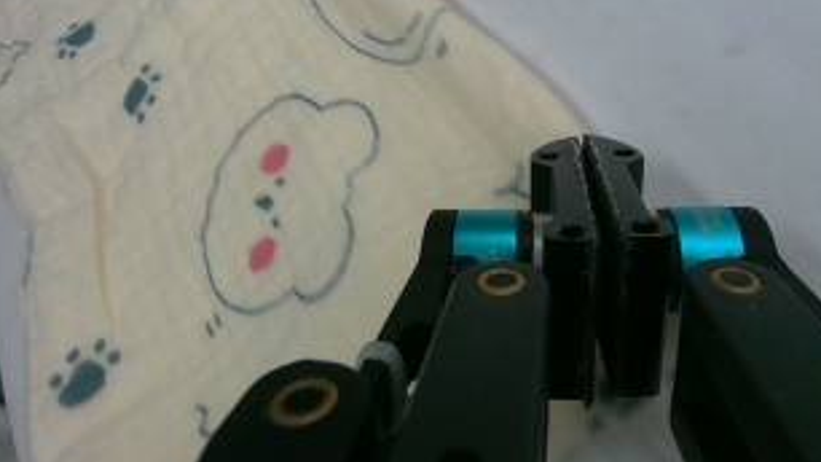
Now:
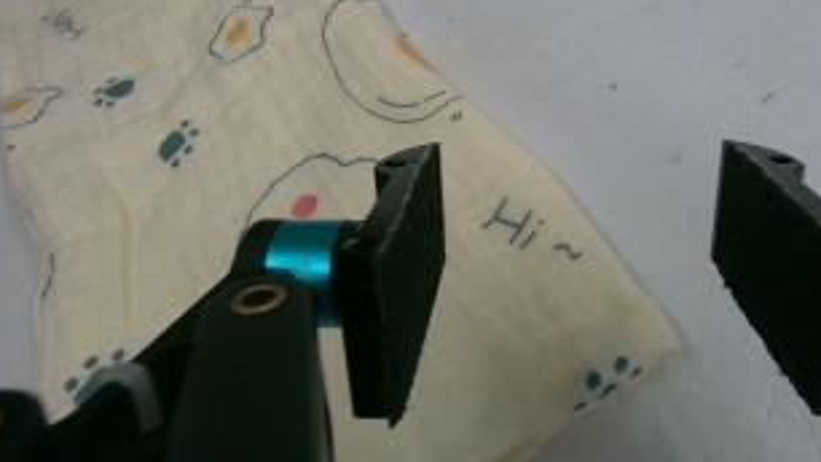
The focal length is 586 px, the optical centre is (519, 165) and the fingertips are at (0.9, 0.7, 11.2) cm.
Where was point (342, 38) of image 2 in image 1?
out of view
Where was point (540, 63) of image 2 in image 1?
out of view
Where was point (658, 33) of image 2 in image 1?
out of view
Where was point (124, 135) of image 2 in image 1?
[89, 89]
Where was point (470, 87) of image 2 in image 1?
out of view
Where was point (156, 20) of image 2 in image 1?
out of view
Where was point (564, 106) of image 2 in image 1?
out of view
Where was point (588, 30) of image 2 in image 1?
out of view
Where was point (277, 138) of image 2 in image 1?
[243, 77]
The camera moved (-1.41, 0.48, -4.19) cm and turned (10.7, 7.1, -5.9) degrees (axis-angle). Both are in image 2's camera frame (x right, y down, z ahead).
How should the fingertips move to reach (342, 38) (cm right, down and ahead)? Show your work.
In image 1: out of view, so can't triangulate
Depth by eye ≈ 21.6 cm
Right of the camera = (x - centre x) * depth / focal length = (342 - 519) * 21.6 / 586 = -6.5 cm
Down from the camera = (y - centre y) * depth / focal length = (38 - 165) * 21.6 / 586 = -4.7 cm
Offset = (right, down, depth) - fingertips = (-6.5, -4.7, 21.6) - (0.9, 0.7, 11.2) = (-7.4, -5.4, 10.4) cm
Is that point where the fingertips would close? no
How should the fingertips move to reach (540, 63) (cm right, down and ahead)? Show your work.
In image 1: out of view, so can't triangulate
Depth by eye ≈ 19.0 cm
Right of the camera = (x - centre x) * depth / focal length = (540 - 519) * 19.0 / 586 = 0.7 cm
Down from the camera = (y - centre y) * depth / focal length = (63 - 165) * 19.0 / 586 = -3.3 cm
Offset = (right, down, depth) - fingertips = (0.7, -3.3, 19.0) - (0.9, 0.7, 11.2) = (-0.2, -4.0, 7.8) cm
Is that point where the fingertips would close? no
